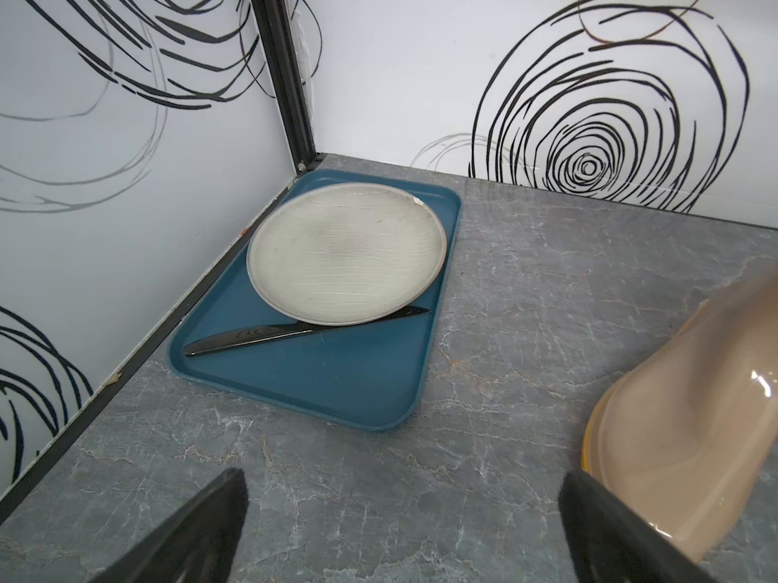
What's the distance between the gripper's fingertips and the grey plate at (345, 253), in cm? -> 27.9 cm
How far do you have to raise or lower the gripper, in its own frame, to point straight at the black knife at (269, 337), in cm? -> 7.6 cm down
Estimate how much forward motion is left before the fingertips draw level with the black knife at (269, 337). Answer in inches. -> 7.2 in
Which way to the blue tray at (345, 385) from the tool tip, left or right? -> Left
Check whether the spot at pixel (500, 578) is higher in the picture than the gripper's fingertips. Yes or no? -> No
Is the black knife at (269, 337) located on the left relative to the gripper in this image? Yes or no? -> Yes
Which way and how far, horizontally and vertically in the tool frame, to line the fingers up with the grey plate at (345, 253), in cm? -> 6.4 cm left / 3.3 cm down
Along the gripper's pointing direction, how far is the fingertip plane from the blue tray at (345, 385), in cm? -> 14.7 cm
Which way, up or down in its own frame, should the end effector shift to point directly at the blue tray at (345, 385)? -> Down
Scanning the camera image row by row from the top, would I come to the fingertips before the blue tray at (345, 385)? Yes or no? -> No
